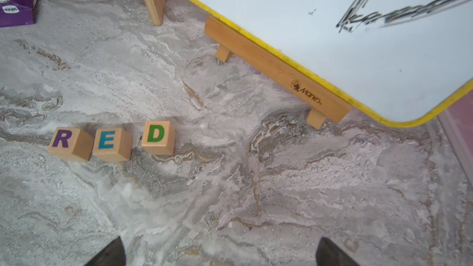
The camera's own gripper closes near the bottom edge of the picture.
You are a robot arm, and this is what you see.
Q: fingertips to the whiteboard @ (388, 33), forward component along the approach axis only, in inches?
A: 4.9 in
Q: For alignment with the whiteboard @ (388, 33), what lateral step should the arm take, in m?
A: 0.144 m right
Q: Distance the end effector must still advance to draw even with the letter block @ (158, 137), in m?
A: 0.133 m
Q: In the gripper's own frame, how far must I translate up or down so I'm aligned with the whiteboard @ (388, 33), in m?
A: 0.088 m up
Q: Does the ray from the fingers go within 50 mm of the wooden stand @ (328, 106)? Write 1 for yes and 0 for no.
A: 0
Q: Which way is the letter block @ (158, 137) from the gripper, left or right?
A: left
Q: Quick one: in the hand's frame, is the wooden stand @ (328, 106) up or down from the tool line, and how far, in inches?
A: 1.0 in up
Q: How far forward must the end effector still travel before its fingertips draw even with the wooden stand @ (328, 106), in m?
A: 0.131 m
